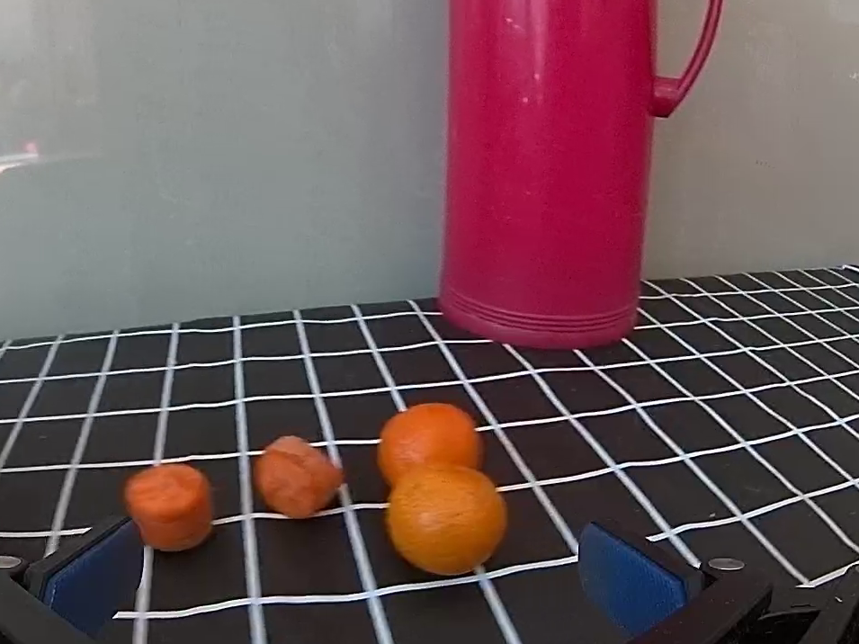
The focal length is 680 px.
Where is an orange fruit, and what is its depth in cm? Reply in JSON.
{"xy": [444, 512], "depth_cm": 20.7}
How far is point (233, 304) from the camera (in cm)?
46.7
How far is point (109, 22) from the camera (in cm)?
37.4
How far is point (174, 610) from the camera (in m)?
0.206
